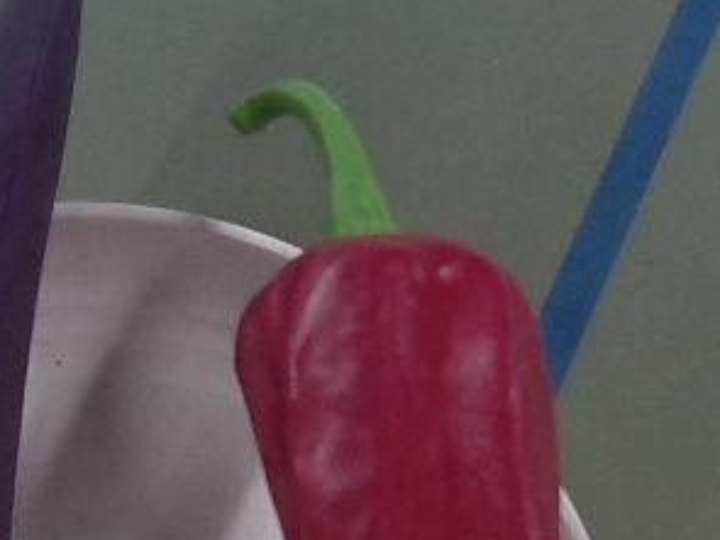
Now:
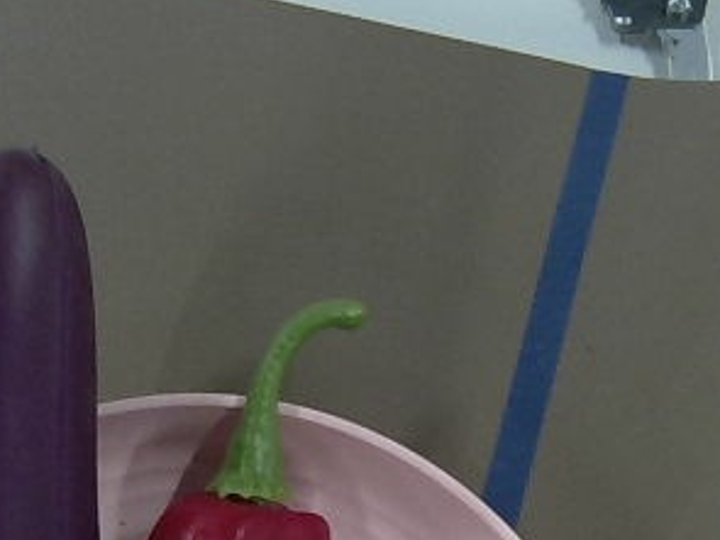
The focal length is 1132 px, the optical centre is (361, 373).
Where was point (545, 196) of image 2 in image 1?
[630, 78]
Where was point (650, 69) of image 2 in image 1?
out of view
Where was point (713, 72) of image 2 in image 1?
out of view
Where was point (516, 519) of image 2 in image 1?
hidden
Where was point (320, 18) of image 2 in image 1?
out of view
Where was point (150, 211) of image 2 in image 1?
[161, 9]
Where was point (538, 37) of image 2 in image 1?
out of view
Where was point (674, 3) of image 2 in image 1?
out of view
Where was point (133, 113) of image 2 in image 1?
out of view
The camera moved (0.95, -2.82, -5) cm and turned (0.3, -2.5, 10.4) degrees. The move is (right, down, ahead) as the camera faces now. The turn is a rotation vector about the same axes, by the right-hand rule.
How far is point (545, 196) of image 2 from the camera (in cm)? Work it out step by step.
Match in image 1: (630, 78)
Lens distortion: small
Corrected for the turn = (630, 78) rotated by (-0.3, 2.5, -10.4) degrees = (624, 33)
Disparity in y = 33 − 196 = -163 px
Pixels from centre = 33 − 373 = -340 px
Depth = (focal length × move down − pixels from centre × move ahead) / disparity = (1132 × (-2.82) − (-340) × (-5)) / (-163) = (-3192.24 − 1700) / (-163) = -4892.24 / (-163) = 30.0 cm
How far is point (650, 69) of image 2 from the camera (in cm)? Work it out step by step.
Match in image 1: out of view, so can't triangulate
Estimated depth ≈ 42.1 cm
